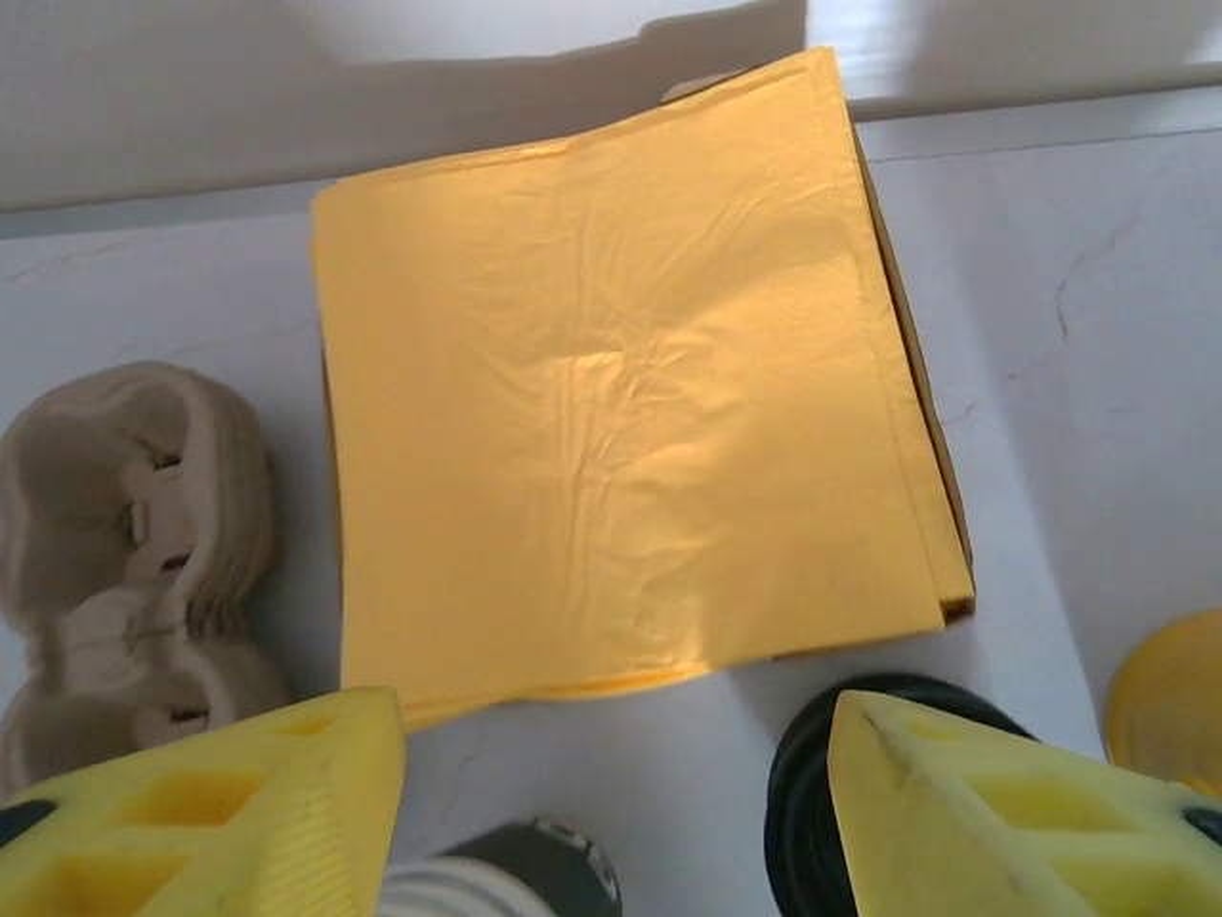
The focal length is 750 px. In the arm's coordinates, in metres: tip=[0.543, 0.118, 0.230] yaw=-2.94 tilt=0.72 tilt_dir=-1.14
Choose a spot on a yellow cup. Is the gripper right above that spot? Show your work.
Yellow cup: at (1169, 698)
Spot straight below the gripper: (708, 671)
Gap right in the picture ≈ 0.142 m
Gap up in the picture ≈ -0.008 m
Picture right, in the arm's axes = (cos(yaw), sin(yaw)) = (cos(-2.94), sin(-2.94)) = (-0.980, -0.200)
Picture up, in the arm's axes = (-sin(yaw), cos(yaw)) = (0.200, -0.980)
Move = gap right × picture right + gap up × picture up = 0.142 × (-0.980, -0.200) + (-0.008) × (0.200, -0.980) = (-0.141, -0.021) m
Goal = tip + move = (0.543, 0.118) + (-0.141, -0.021) = (0.402, 0.097) m
Length of the move = √((-0.141)² + (-0.021)²) = 0.143 m
Lined up (within 0.02 m)? 0.143 ≥ 0.02, so no
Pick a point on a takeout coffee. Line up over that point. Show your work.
Takeout coffee: at (501, 870)
Spot straight below the gripper: (708, 671)
Gap right in the picture ≈ -0.055 m
Gap up in the picture ≈ -0.052 m
Picture right, in the arm's axes = (cos(yaw), sin(yaw)) = (cos(-2.94), sin(-2.94)) = (-0.980, -0.200)
Picture up, in the arm's axes = (-sin(yaw), cos(yaw)) = (0.200, -0.980)
Move = gap right × picture right + gap up × picture up = -0.055 × (-0.980, -0.200) + (-0.052) × (0.200, -0.980) = (0.043, 0.062) m
Goal = tip + move = (0.543, 0.118) + (0.043, 0.062) = (0.586, 0.180) m
Length of the move = √(0.043² + 0.062²) = 0.075 m
Lined up before the move (within 0.02 m)? 0.075 ≥ 0.02, so no
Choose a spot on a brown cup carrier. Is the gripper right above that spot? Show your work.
Brown cup carrier: at (125, 554)
Spot straight below the gripper: (708, 671)
Gap right in the picture ≈ -0.249 m
Gap up in the picture ≈ 0.043 m
Picture right, in the arm's axes = (cos(yaw), sin(yaw)) = (cos(-2.94), sin(-2.94)) = (-0.980, -0.200)
Picture up, in the arm's axes = (-sin(yaw), cos(yaw)) = (0.200, -0.980)
Move = gap right × picture right + gap up × picture up = -0.249 × (-0.980, -0.200) + 0.043 × (0.200, -0.980) = (0.253, 0.008) m
Goal = tip + move = (0.543, 0.118) + (0.253, 0.008) = (0.796, 0.126) m
Length of the move = √(0.253² + 0.008²) = 0.253 m
Lined up (within 0.02 m)? 0.253 ≥ 0.02, so no
